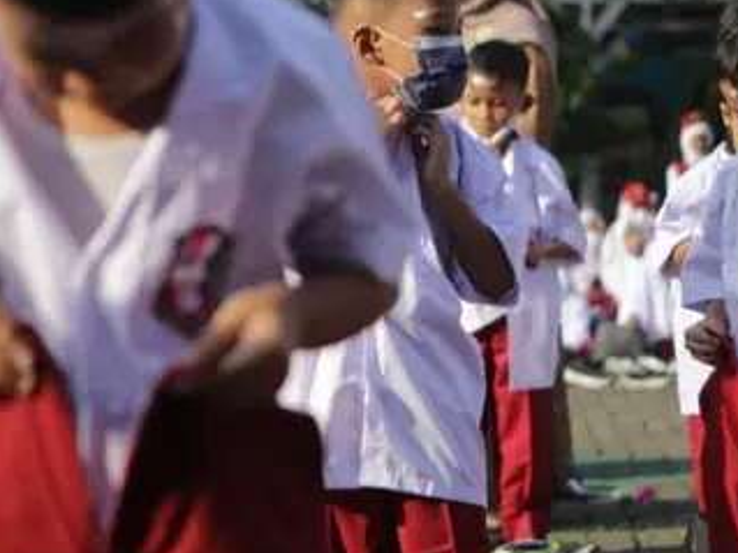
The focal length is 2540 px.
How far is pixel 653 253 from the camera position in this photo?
719 cm

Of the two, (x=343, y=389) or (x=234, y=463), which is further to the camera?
(x=343, y=389)

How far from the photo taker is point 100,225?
10.6ft

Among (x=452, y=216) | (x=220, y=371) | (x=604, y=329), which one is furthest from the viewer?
(x=604, y=329)

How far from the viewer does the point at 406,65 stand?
5.36 m

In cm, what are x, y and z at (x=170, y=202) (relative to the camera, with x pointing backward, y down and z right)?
(-318, -9, -25)

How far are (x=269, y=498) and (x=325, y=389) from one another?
84.5 inches

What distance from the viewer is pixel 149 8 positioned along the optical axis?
3109 mm

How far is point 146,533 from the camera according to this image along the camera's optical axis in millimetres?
3225

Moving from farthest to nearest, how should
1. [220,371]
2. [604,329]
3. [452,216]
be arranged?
[604,329]
[452,216]
[220,371]

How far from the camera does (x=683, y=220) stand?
7017mm

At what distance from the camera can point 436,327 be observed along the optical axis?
5.54 metres

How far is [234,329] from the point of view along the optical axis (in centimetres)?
311

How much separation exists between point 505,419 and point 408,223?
613cm

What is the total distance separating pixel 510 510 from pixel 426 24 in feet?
13.5

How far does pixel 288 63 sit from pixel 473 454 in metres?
2.41

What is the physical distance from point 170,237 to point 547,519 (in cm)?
635

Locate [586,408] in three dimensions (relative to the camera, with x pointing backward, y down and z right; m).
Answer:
(-16.58, 0.86, 1.42)

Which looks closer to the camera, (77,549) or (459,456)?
(77,549)

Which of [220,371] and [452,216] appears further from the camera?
[452,216]

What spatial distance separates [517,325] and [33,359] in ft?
20.7

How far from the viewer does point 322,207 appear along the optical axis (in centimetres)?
331

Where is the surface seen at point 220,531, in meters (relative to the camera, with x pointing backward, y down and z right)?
(-3.22, 0.32, -0.19)
